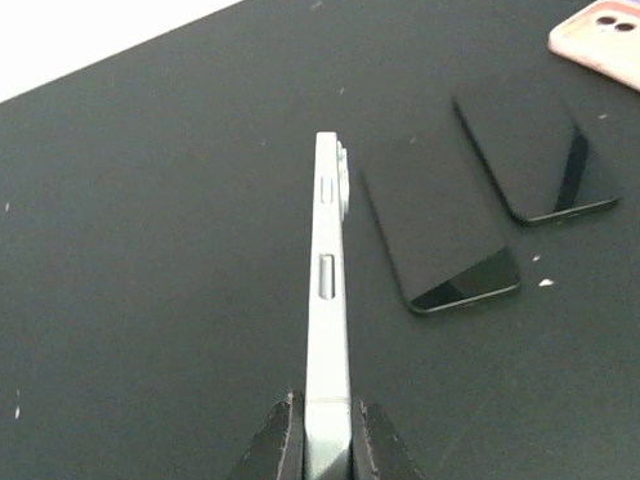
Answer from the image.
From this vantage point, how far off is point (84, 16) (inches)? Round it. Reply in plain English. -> Maybe 21in.
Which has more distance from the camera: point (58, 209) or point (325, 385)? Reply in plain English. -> It would be point (58, 209).
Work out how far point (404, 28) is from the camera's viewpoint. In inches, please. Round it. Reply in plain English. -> It's roughly 19in from the lens.
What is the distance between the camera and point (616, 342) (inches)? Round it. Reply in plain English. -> Around 10in.
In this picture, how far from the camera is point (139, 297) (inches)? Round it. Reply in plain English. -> It's roughly 14in from the lens.
